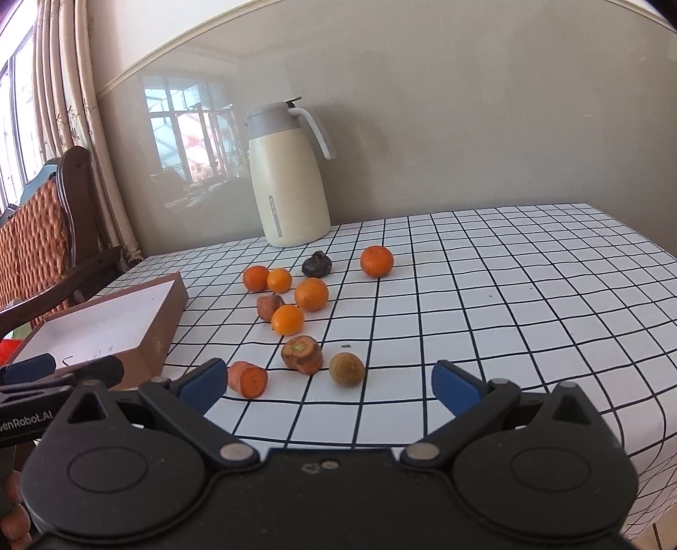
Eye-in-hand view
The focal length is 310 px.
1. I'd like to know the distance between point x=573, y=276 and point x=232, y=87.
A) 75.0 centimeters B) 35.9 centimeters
A
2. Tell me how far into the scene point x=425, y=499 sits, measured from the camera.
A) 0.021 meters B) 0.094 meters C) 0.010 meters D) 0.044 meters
D
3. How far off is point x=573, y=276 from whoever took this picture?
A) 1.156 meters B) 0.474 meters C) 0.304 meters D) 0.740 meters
C
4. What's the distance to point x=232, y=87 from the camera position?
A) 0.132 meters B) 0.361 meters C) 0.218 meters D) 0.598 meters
D
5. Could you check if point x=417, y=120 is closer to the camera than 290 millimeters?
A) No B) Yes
A
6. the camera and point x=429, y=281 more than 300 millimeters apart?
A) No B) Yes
B
